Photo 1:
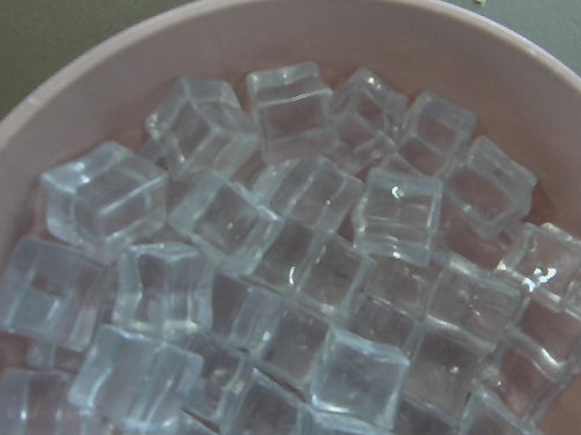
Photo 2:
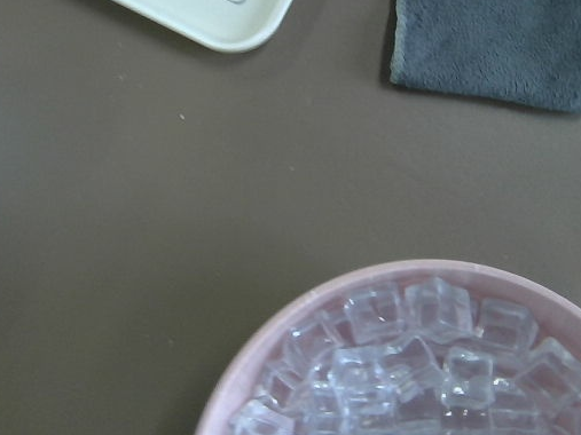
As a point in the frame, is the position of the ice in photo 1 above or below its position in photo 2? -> Above.
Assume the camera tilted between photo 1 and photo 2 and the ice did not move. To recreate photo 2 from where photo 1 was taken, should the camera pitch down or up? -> Up.
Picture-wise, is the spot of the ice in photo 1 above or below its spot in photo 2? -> Above.
